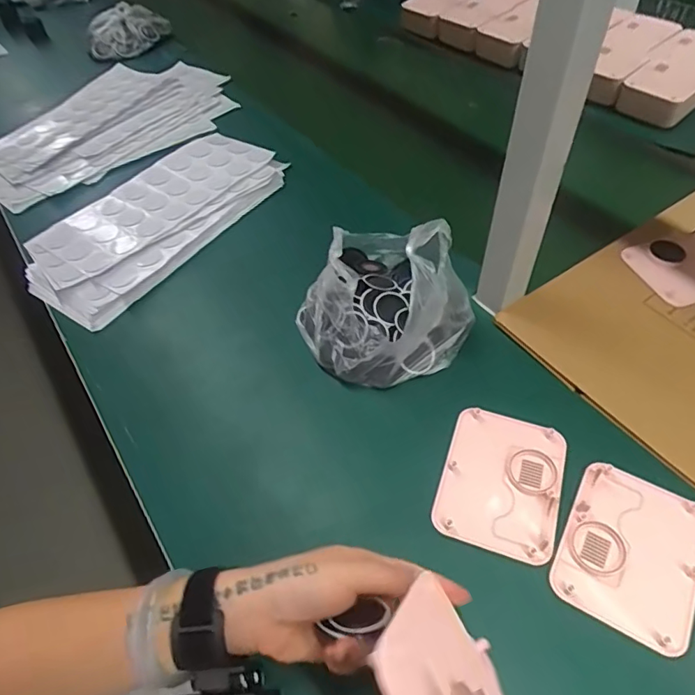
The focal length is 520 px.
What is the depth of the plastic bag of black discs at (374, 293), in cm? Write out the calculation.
Edge pixels: (296, 315), (474, 314)
Real size: about 18.4 cm
Size in the image = sqrt((474 - 296)^2 + (315 - 314)^2) = 178 px
Distance = focal length * real size / size in the image = 520 * 18.4 / 178 = 53.8 cm
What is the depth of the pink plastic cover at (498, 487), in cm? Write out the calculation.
Edge pixels: (521, 420), (485, 550)
Real size: about 11.6 cm
Size in the image = sqrt((521 - 485)^2 + (550 - 420)^2) = 135 px
Distance = focal length * real size / size in the image = 520 * 11.6 / 135 = 44.7 cm
